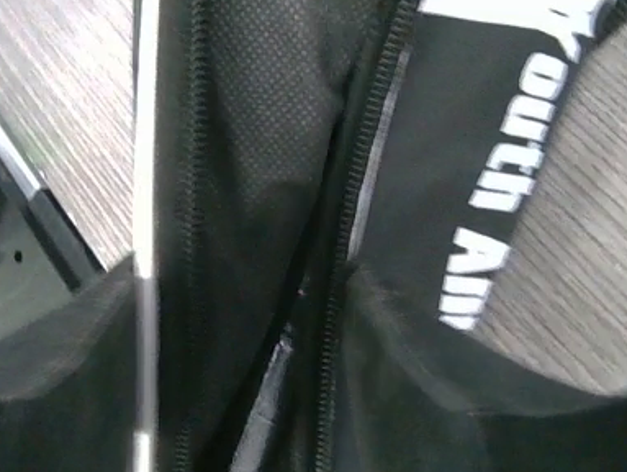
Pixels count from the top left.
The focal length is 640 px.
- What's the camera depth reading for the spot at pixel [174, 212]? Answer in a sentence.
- The estimated depth of the spot at pixel [174, 212] from the camera is 115 mm.
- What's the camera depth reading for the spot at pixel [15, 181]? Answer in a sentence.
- The estimated depth of the spot at pixel [15, 181] from the camera is 298 mm.
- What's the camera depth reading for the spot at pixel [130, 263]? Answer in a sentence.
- The estimated depth of the spot at pixel [130, 263] from the camera is 132 mm.
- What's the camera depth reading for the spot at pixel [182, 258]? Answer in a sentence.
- The estimated depth of the spot at pixel [182, 258] from the camera is 120 mm.
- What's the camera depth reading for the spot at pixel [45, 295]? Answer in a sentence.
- The estimated depth of the spot at pixel [45, 295] from the camera is 284 mm.
